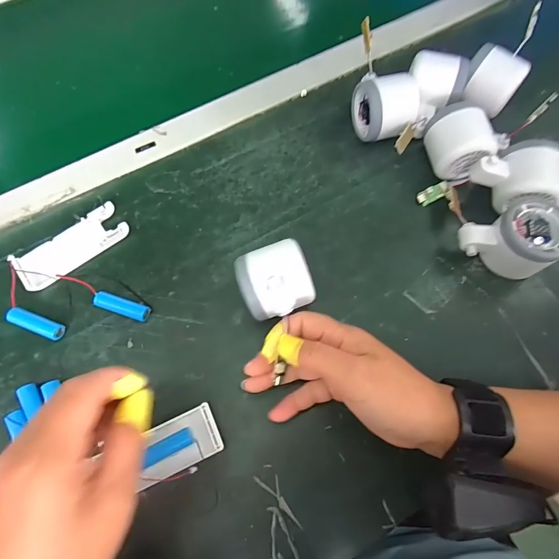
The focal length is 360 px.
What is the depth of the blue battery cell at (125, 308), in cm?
33.4
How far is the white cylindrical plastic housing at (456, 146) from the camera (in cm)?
36.9
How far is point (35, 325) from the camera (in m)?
0.319
